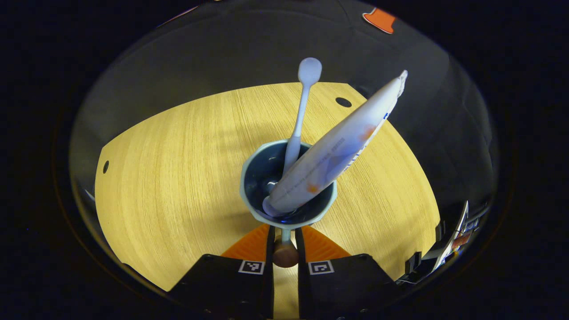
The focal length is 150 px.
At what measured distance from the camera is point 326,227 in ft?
0.669

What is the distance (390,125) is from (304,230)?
0.480m

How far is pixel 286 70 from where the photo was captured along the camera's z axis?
295mm

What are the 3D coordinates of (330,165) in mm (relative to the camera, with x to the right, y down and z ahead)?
(23, 2, 70)

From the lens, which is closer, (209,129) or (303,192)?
(303,192)

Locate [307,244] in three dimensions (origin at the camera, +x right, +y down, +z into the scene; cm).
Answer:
(1.8, 7.3, 9.3)

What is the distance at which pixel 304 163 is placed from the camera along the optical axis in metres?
0.078

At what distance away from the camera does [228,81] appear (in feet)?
0.902

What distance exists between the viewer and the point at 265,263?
0.216 ft

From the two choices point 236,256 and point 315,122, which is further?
point 315,122

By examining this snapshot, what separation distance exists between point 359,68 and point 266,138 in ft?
1.257

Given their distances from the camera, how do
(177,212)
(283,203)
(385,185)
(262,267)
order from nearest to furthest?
1. (262,267)
2. (283,203)
3. (177,212)
4. (385,185)

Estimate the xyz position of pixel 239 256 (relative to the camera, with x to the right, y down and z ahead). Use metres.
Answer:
(-0.030, 0.073, 0.074)

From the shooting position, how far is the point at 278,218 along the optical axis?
11.5 cm

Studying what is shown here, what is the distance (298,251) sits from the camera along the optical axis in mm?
87

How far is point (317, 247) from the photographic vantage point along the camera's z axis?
8.7 cm

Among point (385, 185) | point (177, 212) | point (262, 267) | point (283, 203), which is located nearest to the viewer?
point (262, 267)

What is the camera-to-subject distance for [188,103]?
29.9 centimetres

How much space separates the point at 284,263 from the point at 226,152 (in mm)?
232

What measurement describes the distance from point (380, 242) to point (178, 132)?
0.516 metres

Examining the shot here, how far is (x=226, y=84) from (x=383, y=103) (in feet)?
1.160

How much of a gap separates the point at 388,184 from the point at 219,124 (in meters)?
0.415

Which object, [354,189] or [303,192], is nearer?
[303,192]
